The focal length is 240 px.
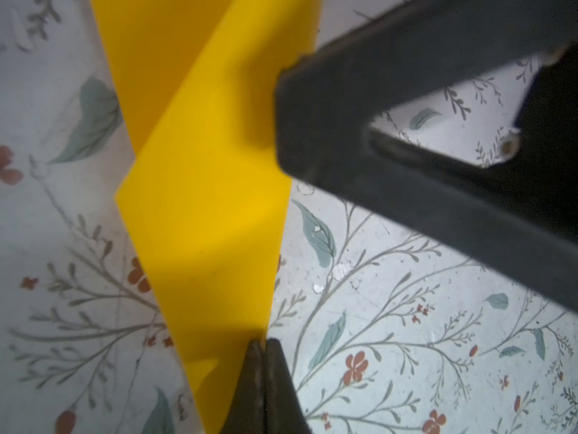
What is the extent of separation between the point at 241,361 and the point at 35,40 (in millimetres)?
117

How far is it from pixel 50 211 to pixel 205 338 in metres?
0.062

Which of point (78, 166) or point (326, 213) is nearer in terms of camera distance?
point (78, 166)

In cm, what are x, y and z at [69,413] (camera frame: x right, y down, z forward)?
(-7.0, 5.9, 7.1)

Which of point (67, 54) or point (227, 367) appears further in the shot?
point (227, 367)

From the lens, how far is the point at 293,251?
10.4cm

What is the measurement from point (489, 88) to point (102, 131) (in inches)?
7.98

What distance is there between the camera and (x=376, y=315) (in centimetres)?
12.6

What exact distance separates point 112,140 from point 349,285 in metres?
0.109

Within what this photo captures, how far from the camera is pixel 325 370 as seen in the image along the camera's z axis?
0.114 metres

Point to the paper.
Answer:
(210, 225)

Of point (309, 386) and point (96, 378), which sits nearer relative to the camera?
point (96, 378)

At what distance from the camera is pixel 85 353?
7.2 cm

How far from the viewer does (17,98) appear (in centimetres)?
6.2

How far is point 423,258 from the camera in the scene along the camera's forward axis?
0.139 metres

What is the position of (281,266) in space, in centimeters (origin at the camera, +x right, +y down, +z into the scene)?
(-0.4, 1.9, 10.1)

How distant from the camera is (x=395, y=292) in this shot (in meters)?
0.131

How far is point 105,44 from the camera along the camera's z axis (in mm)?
70
